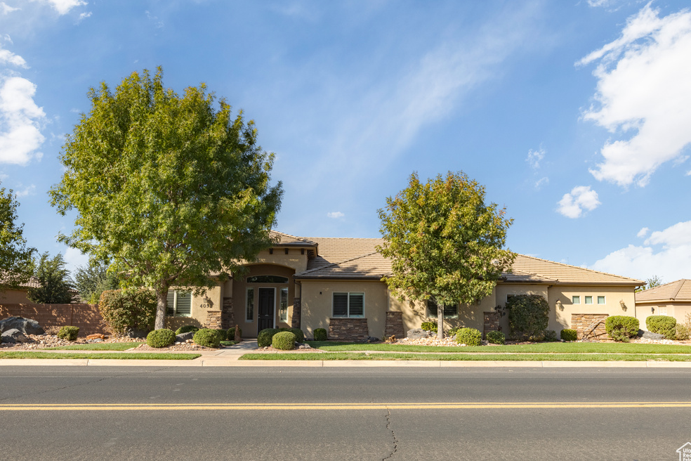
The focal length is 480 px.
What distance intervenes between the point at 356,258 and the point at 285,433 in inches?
774

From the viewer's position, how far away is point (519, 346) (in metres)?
19.2

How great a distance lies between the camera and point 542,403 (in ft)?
24.6

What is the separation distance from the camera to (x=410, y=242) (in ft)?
66.8

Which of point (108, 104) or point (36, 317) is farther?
point (36, 317)

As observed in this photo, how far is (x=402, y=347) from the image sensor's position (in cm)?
1763

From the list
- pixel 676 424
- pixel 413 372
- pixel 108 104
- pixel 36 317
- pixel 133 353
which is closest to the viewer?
pixel 676 424

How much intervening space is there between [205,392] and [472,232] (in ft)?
47.6

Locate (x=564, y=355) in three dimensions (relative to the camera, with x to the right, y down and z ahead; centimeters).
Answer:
(683, 391, 1500)

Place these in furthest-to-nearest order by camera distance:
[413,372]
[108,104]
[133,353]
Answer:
[108,104] > [133,353] > [413,372]

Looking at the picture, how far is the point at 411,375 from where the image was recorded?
1089cm

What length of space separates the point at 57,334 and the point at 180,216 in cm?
1047

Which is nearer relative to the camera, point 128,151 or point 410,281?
point 128,151

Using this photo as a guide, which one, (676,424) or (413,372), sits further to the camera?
(413,372)

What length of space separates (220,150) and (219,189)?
1.54m

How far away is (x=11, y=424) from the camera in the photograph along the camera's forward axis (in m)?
5.91

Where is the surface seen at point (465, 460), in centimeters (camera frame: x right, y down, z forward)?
(117, 224, 469)

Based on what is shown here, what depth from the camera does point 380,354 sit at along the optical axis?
15.2 metres

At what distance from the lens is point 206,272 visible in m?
18.3

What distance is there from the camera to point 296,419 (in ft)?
20.5

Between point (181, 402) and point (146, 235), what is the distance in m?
10.5

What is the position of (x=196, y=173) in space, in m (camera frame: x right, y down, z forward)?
(-5.19, -1.99, 16.83)

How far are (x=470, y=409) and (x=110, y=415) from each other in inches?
195
